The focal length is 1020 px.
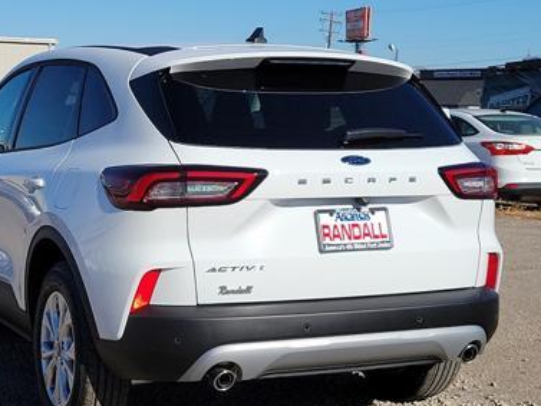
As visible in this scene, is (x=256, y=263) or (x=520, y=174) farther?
(x=520, y=174)

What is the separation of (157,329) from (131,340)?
0.12 metres

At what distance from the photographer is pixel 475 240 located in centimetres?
439

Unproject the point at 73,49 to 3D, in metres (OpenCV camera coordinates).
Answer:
(-0.98, -0.77, 5.02)

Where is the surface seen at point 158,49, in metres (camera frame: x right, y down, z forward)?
(-0.50, -0.68, 4.47)

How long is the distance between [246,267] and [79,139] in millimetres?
1076

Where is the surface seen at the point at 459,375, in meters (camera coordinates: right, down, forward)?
(1.02, 0.93, 5.59)

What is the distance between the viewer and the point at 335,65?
4.38 metres

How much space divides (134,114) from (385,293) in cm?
125

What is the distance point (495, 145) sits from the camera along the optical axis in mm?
13345

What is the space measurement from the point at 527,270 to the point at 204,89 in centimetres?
566

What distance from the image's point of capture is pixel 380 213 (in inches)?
164

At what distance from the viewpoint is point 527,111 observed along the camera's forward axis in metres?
16.6

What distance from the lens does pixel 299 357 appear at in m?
3.95

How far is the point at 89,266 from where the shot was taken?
13.2ft

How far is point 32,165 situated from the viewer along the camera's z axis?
480 cm

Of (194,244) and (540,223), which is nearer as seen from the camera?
(194,244)

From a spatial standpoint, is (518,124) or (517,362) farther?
(518,124)

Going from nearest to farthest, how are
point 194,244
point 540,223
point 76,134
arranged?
point 194,244 < point 76,134 < point 540,223

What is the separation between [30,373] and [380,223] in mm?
2340

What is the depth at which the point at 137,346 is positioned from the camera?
12.6 ft

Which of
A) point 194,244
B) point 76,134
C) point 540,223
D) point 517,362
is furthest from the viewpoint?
point 540,223

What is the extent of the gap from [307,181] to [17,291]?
1742mm
